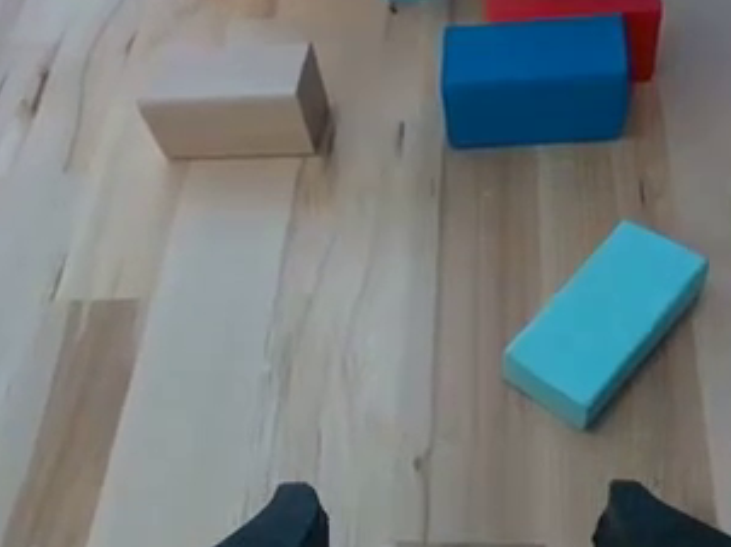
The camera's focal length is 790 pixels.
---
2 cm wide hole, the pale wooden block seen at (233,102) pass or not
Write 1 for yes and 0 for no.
0
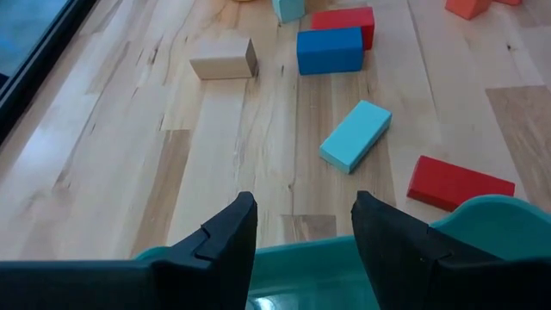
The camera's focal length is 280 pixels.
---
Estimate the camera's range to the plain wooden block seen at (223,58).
27.3 cm.
